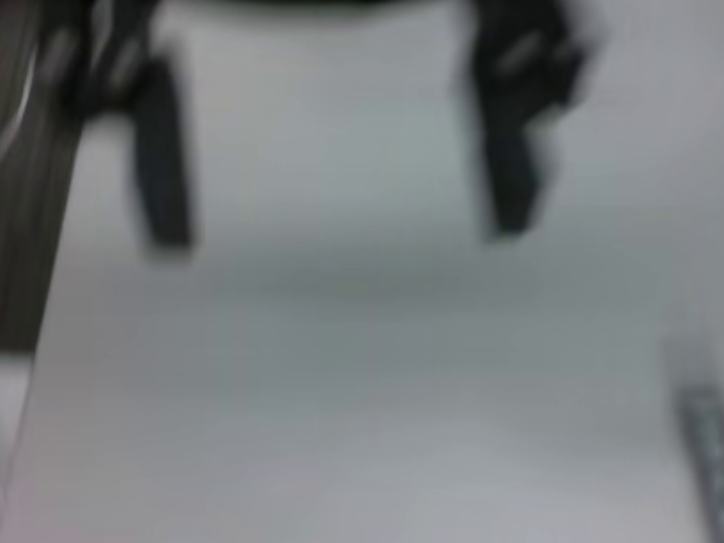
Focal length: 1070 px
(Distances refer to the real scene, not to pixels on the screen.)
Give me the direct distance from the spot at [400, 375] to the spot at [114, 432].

~3.5 inches.

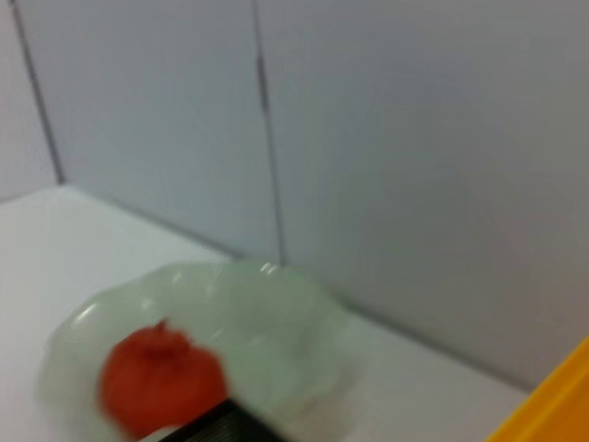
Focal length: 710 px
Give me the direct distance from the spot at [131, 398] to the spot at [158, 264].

~10.3 inches.

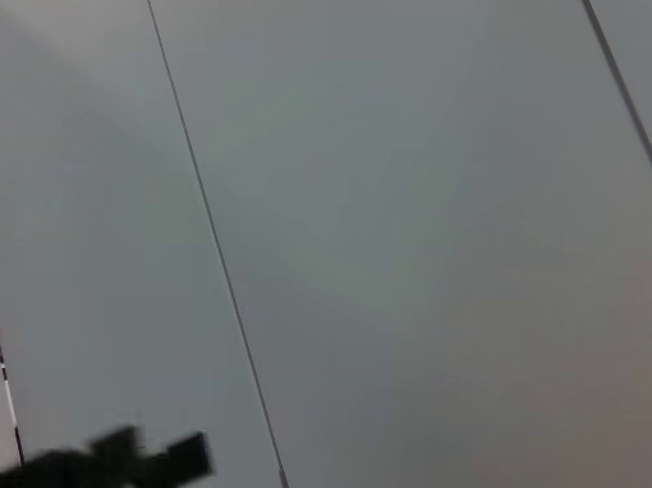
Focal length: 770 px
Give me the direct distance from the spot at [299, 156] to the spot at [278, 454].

~10.8 inches.

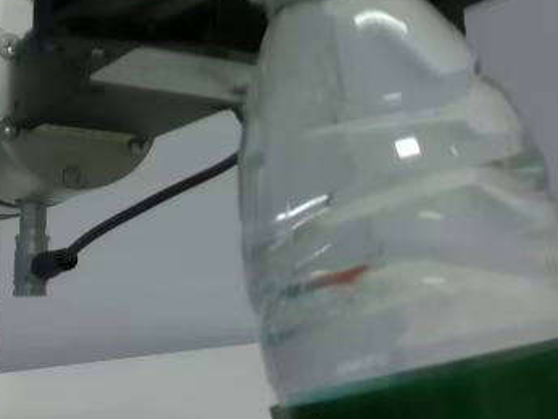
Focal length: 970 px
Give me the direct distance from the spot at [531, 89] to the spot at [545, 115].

~1.1 inches.

